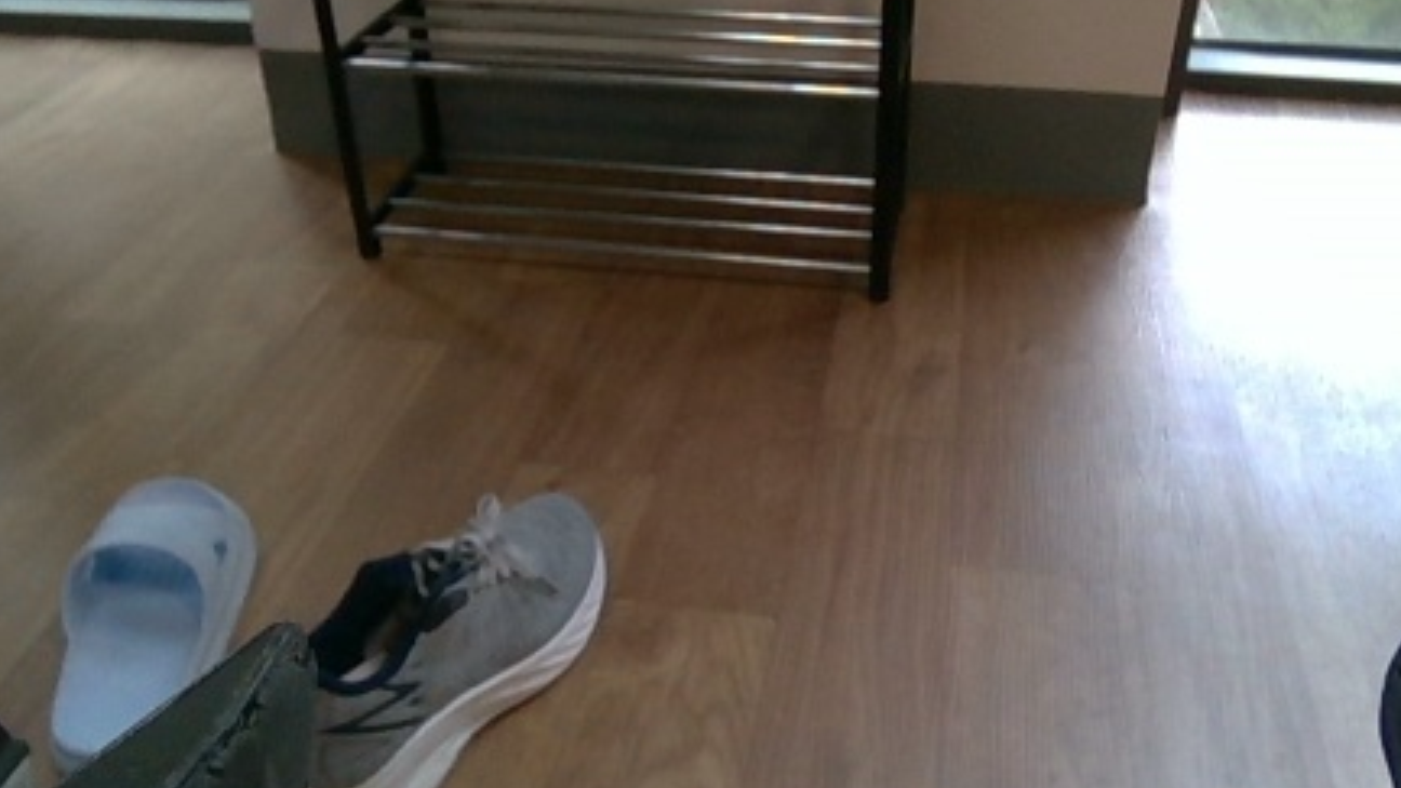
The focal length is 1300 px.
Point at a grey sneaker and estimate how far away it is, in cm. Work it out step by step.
Position in the image: (449, 620)
Opposite edges: (349, 586), (485, 726)
Size in pixels = sqrt((485 - 349)^2 + (726 - 586)^2) = 195 px
Actual size ≈ 10.9 cm
Distance = focal length * actual size / size in pixels = 1300 * 10.9 / 195 = 72.7 cm
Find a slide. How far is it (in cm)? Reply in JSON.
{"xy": [150, 601], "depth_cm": 77.5}
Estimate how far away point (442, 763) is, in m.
0.709
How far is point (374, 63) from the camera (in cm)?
127.0
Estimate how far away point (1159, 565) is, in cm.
87.2
